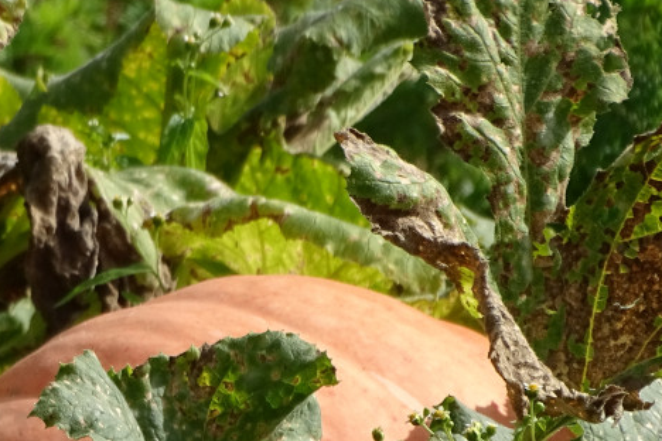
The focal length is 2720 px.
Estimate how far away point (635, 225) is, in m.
1.294
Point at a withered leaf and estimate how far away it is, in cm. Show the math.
Location: (467, 272)
Opposite edges: (343, 132), (586, 419)
Size in pixels = √((586 − 343)² + (419 − 132)²) = 376 px
Physical size ≈ 16.8 cm
Distance from the camera = focal length × physical size / size in pixels = 2720 × 16.8 / 376 = 121.5 cm
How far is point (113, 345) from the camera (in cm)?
143.9
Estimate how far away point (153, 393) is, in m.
1.277
